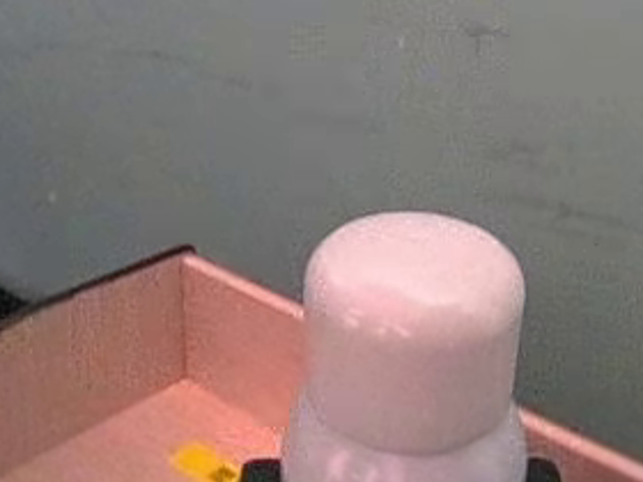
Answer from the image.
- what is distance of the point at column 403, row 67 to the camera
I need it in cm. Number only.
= 34.8
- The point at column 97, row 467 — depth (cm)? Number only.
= 31.3
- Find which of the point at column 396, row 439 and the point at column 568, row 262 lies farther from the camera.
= point at column 568, row 262
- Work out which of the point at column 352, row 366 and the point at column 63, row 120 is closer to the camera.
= point at column 352, row 366
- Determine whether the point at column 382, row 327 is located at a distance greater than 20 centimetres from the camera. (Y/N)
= N
